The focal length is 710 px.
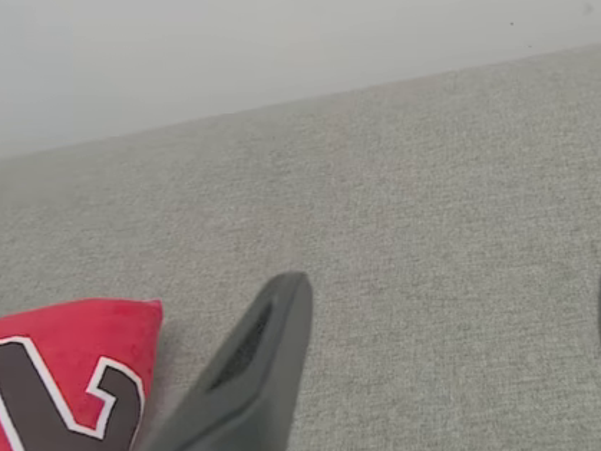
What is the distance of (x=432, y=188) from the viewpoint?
32.2cm

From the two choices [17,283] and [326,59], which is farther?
[326,59]

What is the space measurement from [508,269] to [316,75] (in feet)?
1.346

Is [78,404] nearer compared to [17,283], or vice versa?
[78,404]

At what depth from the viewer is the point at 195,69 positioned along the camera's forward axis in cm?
65.1

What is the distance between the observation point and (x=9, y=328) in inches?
10.69

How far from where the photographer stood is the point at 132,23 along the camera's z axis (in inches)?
24.66

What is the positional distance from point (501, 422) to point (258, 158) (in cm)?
21.1

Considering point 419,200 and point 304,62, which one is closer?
point 419,200

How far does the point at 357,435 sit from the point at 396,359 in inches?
1.20

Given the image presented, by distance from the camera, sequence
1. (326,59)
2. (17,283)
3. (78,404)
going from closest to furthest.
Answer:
(78,404), (17,283), (326,59)

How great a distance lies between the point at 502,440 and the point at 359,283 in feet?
0.300

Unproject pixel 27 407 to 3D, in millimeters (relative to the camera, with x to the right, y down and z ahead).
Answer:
(-84, 57, 247)

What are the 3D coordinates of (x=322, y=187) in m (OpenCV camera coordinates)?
(0.011, -0.019, 0.351)

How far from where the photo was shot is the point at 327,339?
27.4 cm

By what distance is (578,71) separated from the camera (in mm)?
376

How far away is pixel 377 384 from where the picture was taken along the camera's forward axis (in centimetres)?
25.2

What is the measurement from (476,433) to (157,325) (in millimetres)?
128

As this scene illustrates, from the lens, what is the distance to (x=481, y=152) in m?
0.333

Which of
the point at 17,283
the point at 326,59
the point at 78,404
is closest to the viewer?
the point at 78,404

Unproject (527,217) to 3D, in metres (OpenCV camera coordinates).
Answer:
(0.095, -0.003, 0.289)

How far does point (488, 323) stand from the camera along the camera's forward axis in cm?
25.4

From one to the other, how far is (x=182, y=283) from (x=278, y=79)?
36.2 cm
